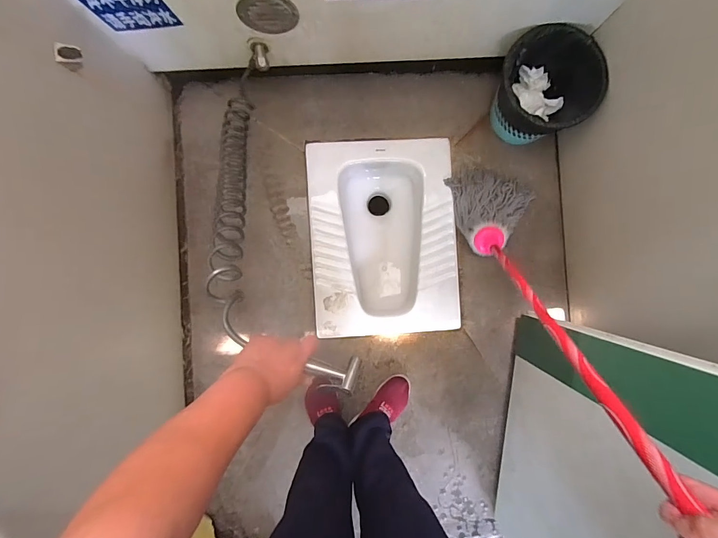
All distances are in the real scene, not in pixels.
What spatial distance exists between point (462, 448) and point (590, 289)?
57.5 cm

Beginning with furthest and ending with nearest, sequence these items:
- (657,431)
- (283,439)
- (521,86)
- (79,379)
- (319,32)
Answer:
(283,439) > (521,86) > (319,32) > (79,379) > (657,431)

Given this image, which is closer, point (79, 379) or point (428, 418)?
point (79, 379)

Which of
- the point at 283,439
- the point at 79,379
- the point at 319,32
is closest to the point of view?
the point at 79,379

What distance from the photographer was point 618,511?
573mm

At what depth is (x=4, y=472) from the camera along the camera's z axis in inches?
22.20

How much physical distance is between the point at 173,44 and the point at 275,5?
0.28 metres

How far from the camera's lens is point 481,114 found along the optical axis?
1033mm

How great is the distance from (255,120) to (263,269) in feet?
1.40

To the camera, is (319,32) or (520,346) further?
(520,346)

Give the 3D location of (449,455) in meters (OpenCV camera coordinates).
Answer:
(0.265, 0.538, 1.047)

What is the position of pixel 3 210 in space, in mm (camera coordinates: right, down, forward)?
(-513, -86, 551)

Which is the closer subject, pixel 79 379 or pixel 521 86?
pixel 79 379

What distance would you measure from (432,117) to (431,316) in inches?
22.98

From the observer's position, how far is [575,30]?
80.1cm

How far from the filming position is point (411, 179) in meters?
1.11

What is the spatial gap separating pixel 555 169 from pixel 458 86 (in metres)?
0.38

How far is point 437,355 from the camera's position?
105.0cm

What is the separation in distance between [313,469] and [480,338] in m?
0.57

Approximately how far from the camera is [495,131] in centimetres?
100.1

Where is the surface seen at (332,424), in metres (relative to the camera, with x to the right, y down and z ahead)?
(-0.067, 0.412, 0.979)

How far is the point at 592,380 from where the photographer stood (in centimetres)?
46.5

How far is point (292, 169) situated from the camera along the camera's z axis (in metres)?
1.05
